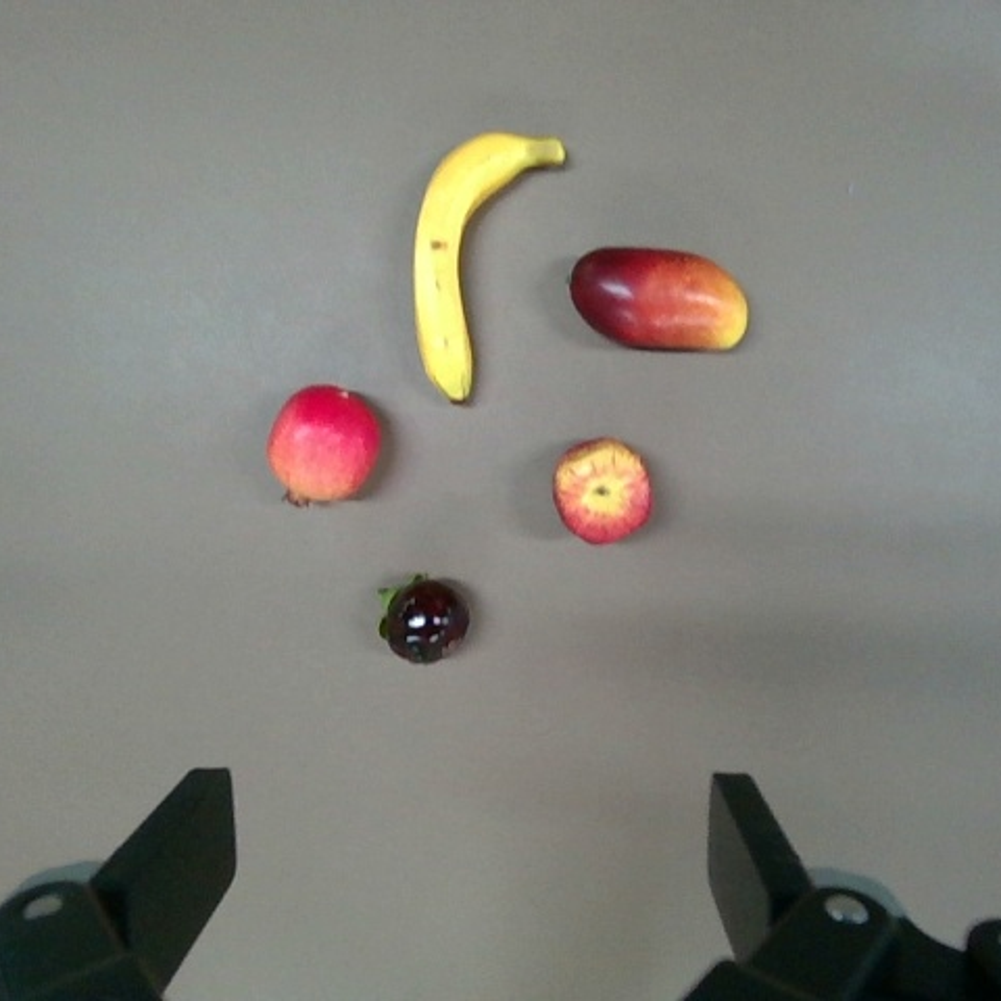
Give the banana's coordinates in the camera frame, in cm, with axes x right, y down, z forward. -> -5.3, -17.3, 54.4
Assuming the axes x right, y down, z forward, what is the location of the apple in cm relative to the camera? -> 5.4, -1.3, 53.3
